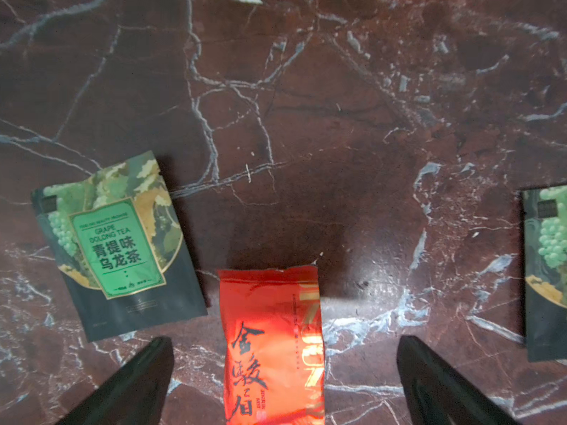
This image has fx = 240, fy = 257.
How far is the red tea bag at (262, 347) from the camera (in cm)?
12.4
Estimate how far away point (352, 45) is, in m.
0.118
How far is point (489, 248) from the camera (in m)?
0.130
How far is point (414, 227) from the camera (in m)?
0.130
